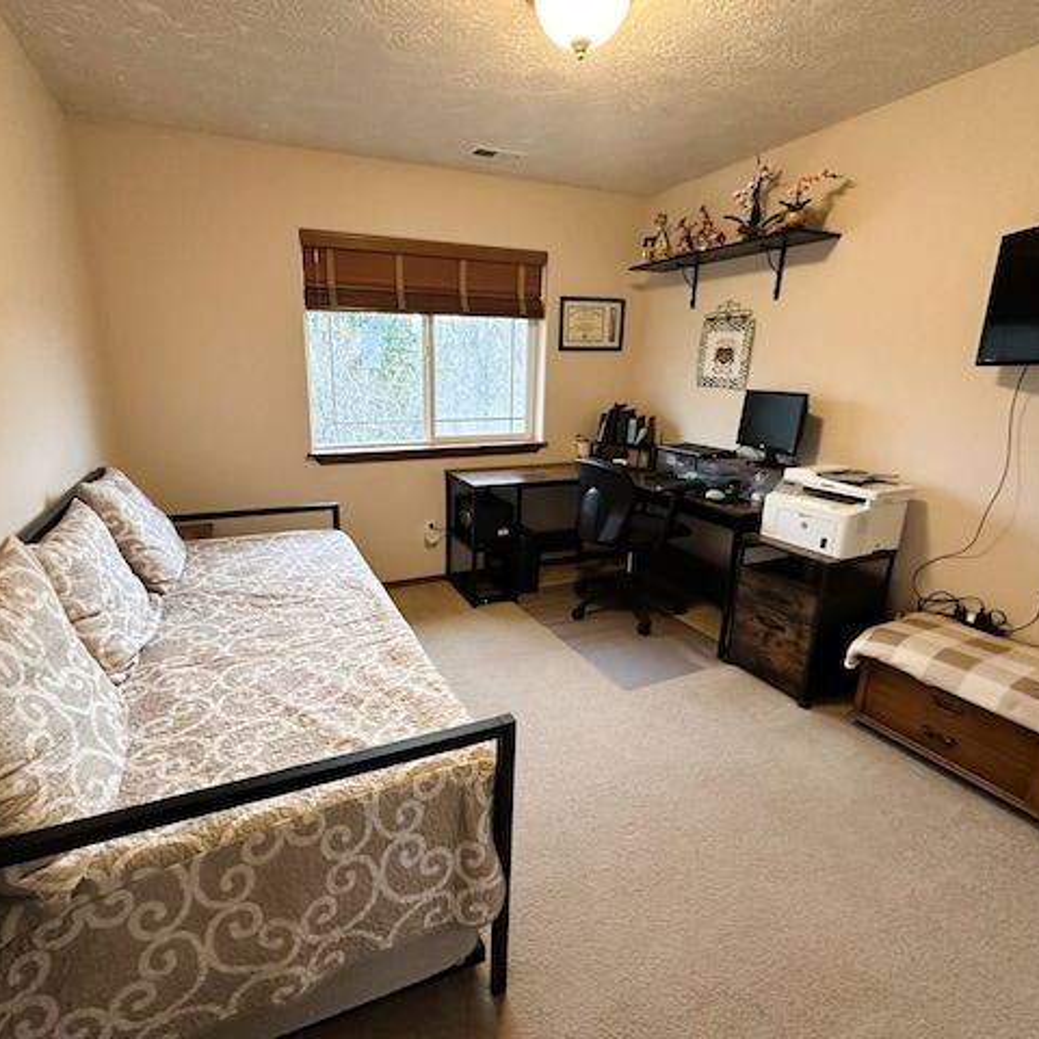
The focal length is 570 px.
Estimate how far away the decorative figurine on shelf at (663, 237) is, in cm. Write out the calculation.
Edge pixels: (660, 212), (666, 256)
Actual size ≈ 27.1 cm
Size in the image = √((666 − 660)² + (256 − 212)²) = 44 px
Distance from the camera = focal length × actual size / size in the image = 570 × 27.1 / 44 = 351.1 cm
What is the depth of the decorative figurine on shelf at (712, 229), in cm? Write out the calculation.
Edge pixels: (702, 204), (716, 247)
Actual size ≈ 25.4 cm
Size in the image = √((716 − 702)² + (247 − 204)²) = 45 px
Distance from the camera = focal length × actual size / size in the image = 570 × 25.4 / 45 = 321.7 cm
